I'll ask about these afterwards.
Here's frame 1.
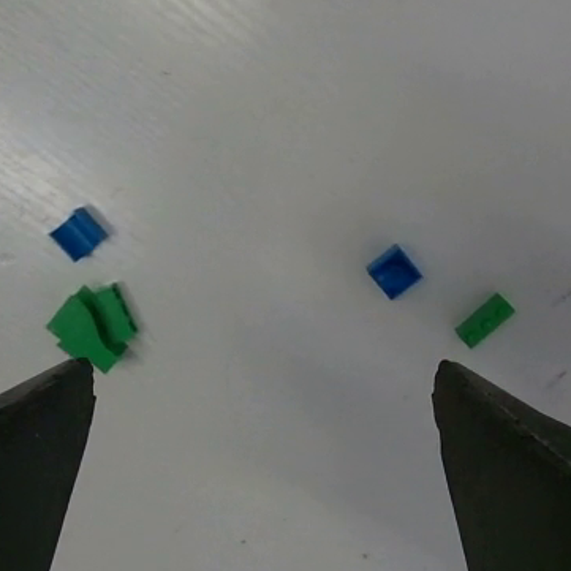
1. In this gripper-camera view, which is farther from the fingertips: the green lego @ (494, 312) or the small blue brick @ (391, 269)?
the green lego
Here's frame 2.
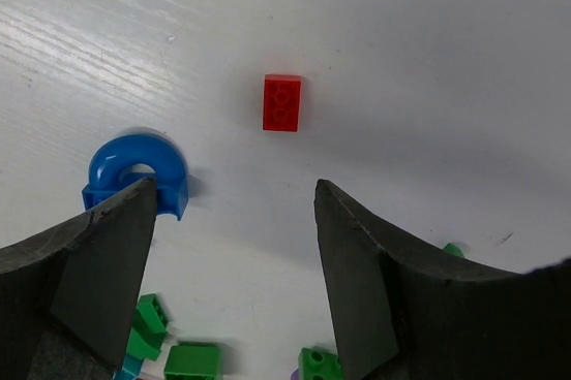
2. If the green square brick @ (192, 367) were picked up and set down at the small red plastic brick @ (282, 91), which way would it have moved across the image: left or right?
right
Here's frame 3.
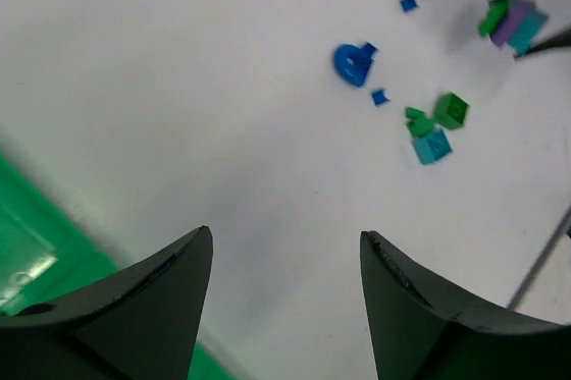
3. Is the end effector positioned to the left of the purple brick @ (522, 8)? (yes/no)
yes
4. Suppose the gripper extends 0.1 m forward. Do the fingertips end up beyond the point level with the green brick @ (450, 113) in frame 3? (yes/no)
no
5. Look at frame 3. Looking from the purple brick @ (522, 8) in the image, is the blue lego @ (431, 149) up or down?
down
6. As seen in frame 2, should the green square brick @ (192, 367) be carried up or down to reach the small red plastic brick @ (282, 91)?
up
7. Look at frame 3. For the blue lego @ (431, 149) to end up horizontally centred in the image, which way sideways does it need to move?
left
